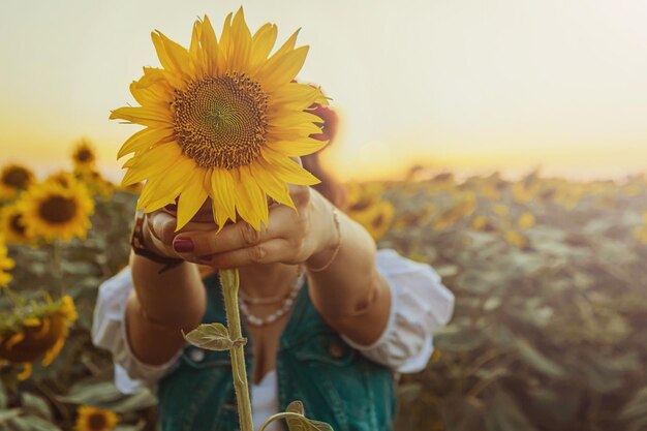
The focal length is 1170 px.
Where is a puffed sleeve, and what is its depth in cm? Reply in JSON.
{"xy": [409, 313], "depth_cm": 158.3}
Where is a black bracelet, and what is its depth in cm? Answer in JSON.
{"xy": [146, 251], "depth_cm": 116.4}
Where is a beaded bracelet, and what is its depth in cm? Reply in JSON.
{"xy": [336, 247], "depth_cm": 124.2}
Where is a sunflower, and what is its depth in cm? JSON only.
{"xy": [222, 122], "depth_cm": 98.5}
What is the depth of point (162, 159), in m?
0.98
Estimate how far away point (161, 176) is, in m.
0.98
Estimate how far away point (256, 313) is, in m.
1.55
